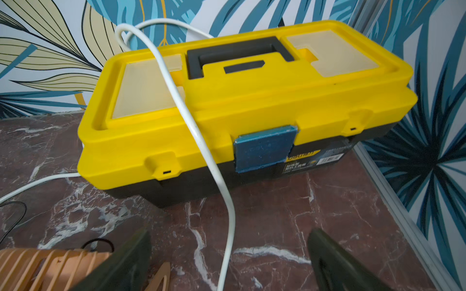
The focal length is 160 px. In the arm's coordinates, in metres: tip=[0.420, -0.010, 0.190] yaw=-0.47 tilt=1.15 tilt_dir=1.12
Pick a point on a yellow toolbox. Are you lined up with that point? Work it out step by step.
Yellow toolbox: pixel (239, 101)
Where the gripper would land, going straight down: (236, 266)
Gap right in the image ≈ 0.008 m
Gap up in the image ≈ 0.114 m
Image right, in the arm's axes = (cos(yaw), sin(yaw)) = (cos(-0.47), sin(-0.47)) = (0.892, -0.453)
Image up, in the arm's axes = (-sin(yaw), cos(yaw)) = (0.453, 0.892)
Move = gap right × image right + gap up × image up = 0.008 × (0.892, -0.453) + 0.114 × (0.453, 0.892) = (0.059, 0.098) m
Target = tip + move = (0.420, -0.010) + (0.059, 0.098) = (0.479, 0.088) m
Distance to move = √(0.059² + 0.098²) = 0.114 m
Lined up (within 0.02 m)? 0.114 ≥ 0.02, so no
